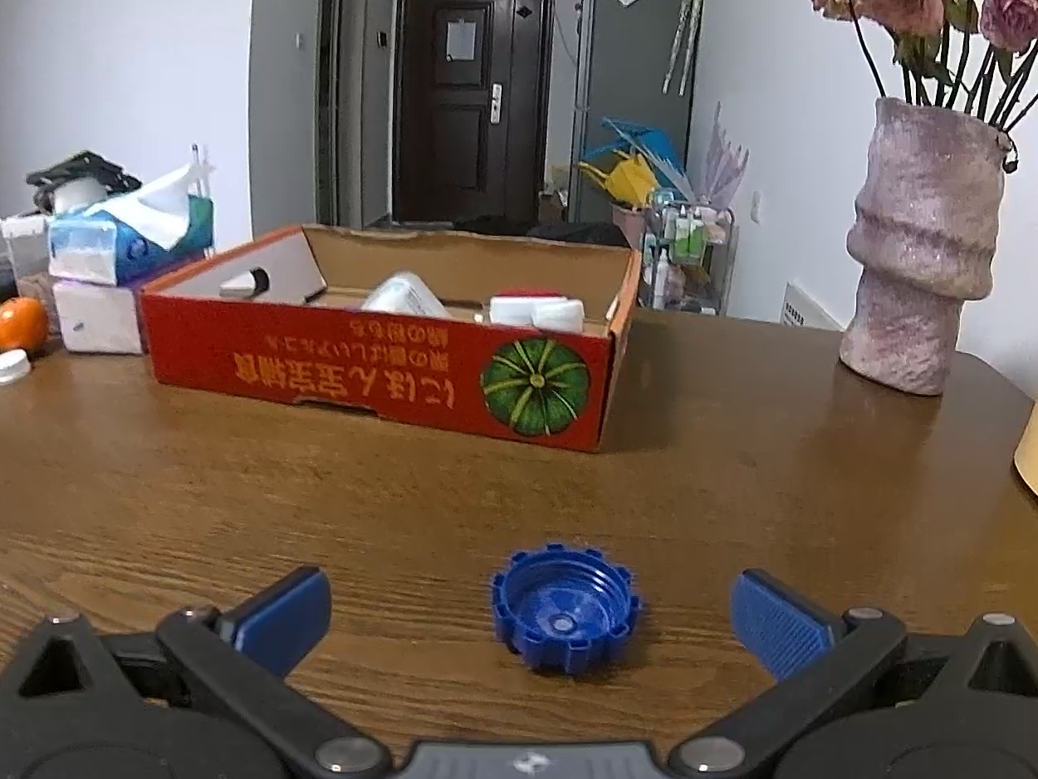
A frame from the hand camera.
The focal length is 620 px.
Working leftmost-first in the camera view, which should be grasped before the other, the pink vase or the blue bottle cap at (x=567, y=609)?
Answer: The blue bottle cap
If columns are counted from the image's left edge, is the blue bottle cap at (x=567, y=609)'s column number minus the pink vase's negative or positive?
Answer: Negative
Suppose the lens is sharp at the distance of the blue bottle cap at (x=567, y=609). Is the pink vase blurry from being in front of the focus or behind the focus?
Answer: Behind the focus
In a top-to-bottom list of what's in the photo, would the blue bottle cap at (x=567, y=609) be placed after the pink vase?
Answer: Yes
